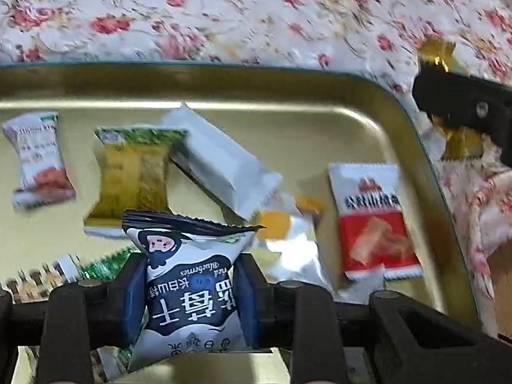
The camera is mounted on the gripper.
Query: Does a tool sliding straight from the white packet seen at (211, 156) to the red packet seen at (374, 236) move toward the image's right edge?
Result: yes
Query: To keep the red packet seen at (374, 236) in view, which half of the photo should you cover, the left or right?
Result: left
